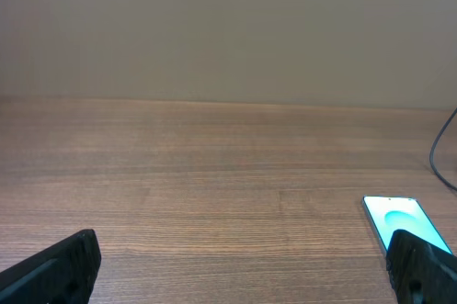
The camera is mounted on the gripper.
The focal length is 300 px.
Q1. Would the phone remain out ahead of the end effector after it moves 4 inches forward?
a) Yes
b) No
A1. a

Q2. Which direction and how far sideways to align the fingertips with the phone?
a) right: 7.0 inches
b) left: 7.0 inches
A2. a

